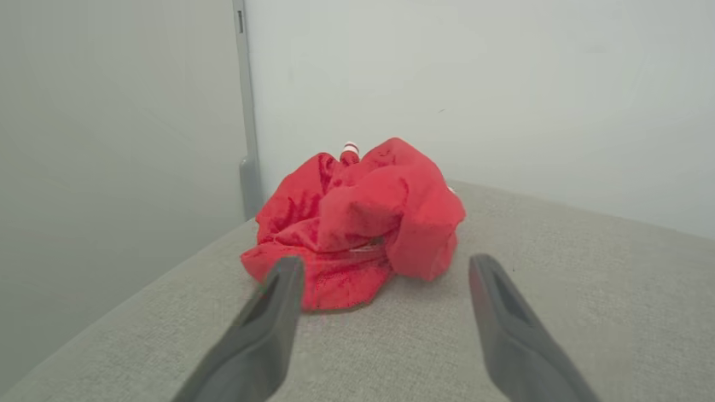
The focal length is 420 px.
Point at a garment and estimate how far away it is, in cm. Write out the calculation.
Position in the image: (356, 221)
Opposite edges: (242, 263), (452, 190)
Span in pixels = √((452 - 242)² + (263 - 190)²) = 222 px
True span ≈ 15.9 cm
Distance from the camera = focal length · true span / span in pixels = 420 · 15.9 / 222 = 30.1 cm
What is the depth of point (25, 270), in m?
0.529
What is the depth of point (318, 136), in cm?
81.2
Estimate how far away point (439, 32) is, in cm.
63.7
